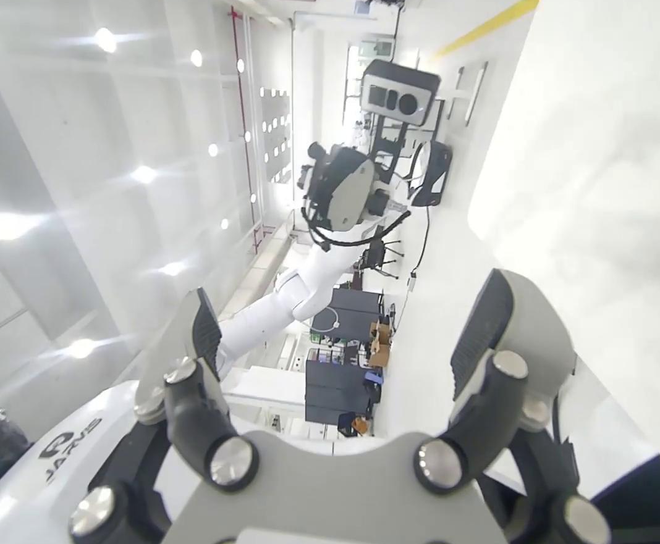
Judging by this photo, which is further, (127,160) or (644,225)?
(127,160)

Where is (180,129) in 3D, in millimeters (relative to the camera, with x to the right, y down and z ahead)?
(-2960, -2826, 5529)

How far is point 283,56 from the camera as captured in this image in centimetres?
712.6

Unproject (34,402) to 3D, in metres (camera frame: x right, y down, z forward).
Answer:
(-4.098, 1.810, 4.024)

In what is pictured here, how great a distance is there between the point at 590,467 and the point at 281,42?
30.232 feet

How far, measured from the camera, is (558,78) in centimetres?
37.6

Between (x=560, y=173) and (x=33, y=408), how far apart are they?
19.989 ft

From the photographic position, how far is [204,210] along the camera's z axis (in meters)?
6.415

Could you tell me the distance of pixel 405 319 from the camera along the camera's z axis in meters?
3.926

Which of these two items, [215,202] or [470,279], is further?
[215,202]

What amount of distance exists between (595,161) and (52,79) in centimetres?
565.4

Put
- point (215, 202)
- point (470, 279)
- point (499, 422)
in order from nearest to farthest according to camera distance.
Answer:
point (499, 422), point (470, 279), point (215, 202)

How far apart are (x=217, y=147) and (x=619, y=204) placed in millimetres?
7437

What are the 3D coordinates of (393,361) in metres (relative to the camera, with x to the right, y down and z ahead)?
(1.021, 1.425, 4.369)

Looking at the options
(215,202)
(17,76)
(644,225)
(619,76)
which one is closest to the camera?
(644,225)

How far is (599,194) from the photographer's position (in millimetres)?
295

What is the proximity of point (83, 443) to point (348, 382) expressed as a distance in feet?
16.660

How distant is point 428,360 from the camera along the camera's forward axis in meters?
2.753

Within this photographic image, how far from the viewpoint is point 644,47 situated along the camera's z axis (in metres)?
0.256

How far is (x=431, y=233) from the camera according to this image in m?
3.158

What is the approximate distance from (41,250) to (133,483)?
18.231 feet

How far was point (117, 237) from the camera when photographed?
469.9cm

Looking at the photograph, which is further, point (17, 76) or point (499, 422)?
point (17, 76)
